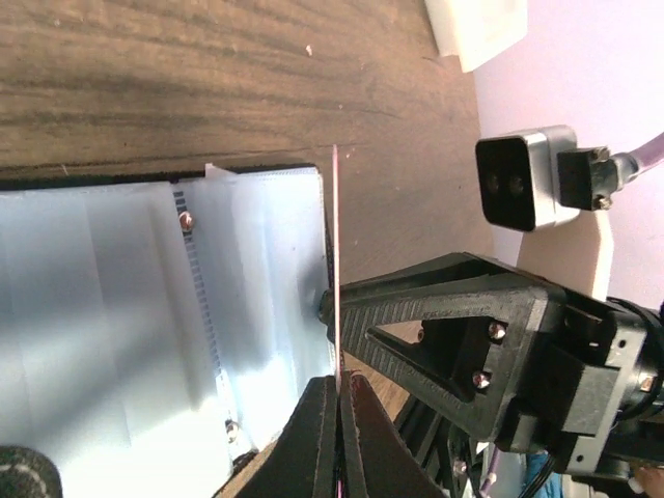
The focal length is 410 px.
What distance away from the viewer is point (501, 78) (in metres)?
0.591

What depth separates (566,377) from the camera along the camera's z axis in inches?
5.69

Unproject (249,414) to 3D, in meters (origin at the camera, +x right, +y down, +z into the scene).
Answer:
(-0.030, 0.056, 0.139)

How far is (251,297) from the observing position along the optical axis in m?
0.141

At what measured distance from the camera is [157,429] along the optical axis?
0.358ft

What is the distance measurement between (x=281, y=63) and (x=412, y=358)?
14.3 centimetres

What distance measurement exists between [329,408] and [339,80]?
0.199 m

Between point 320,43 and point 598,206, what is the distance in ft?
0.508

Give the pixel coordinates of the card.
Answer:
(334, 260)

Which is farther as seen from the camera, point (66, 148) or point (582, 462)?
point (582, 462)

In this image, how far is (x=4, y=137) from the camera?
91mm

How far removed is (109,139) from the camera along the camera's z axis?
0.112 metres

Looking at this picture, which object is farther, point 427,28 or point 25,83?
point 427,28

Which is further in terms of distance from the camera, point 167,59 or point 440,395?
point 440,395

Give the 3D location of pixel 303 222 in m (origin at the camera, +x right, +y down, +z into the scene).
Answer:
(-0.013, -0.012, 0.167)

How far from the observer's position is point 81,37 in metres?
0.107

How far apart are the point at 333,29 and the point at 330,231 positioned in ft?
0.381

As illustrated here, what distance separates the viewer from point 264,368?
14.4cm
